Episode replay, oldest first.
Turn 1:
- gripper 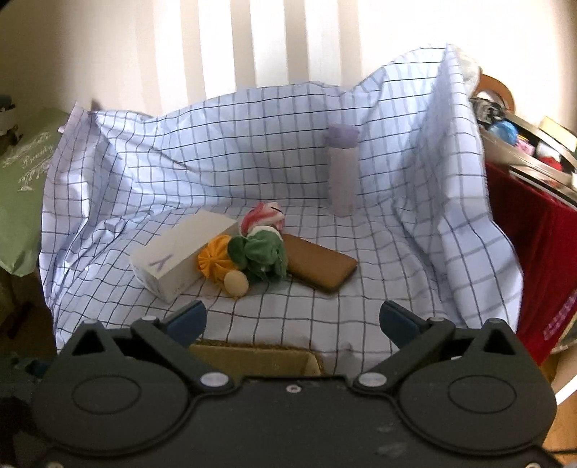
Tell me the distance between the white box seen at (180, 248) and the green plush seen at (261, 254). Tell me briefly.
Approximately 13.7 cm.
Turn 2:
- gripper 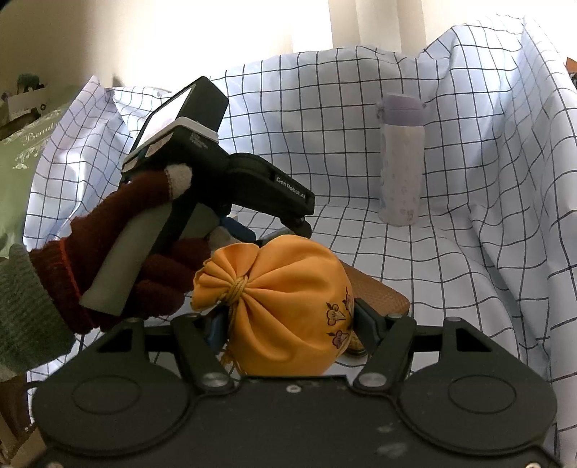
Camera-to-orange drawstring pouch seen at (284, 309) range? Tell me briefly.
10.3 cm.
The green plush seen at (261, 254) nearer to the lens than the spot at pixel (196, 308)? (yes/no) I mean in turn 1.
no
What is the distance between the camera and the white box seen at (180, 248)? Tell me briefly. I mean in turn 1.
Roughly 38.6 cm.
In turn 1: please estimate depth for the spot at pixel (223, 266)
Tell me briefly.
37.5 cm.
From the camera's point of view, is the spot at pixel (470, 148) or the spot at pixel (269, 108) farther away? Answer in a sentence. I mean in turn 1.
The spot at pixel (269, 108) is further away.
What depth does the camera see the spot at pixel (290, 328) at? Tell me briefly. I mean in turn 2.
Close to 10.3 cm.
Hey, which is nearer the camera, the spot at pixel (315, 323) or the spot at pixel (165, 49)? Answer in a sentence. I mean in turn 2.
The spot at pixel (315, 323) is nearer.
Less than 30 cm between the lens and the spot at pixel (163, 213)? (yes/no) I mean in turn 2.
yes
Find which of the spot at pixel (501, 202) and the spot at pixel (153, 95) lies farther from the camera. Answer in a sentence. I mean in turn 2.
That would be the spot at pixel (153, 95).
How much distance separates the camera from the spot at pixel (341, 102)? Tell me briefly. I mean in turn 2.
Around 39.1 cm.
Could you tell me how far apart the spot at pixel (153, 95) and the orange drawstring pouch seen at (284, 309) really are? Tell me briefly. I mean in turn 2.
Straight line: 59.0 cm.
